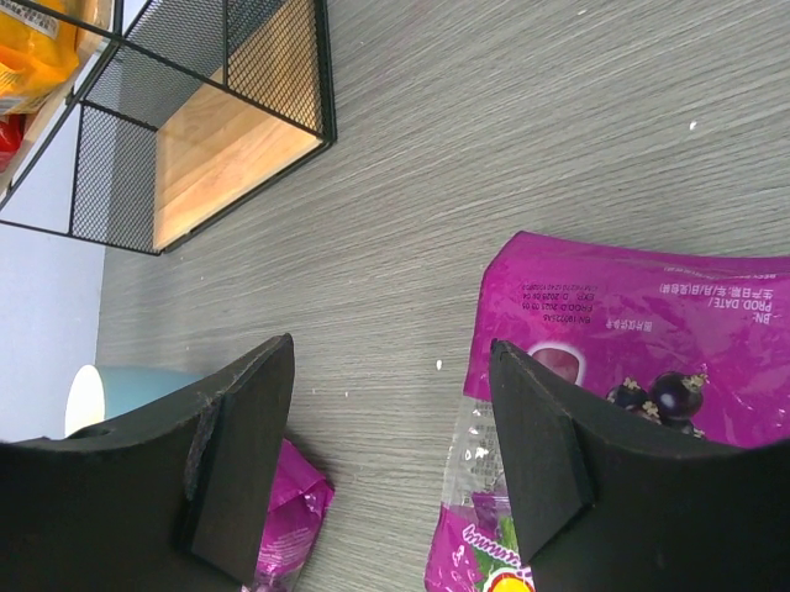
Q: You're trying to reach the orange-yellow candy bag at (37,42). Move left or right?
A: left
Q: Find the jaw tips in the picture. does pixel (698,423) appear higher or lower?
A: lower
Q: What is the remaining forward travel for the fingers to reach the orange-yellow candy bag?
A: 18 centimeters
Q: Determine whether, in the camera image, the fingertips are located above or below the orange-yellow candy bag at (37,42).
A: below
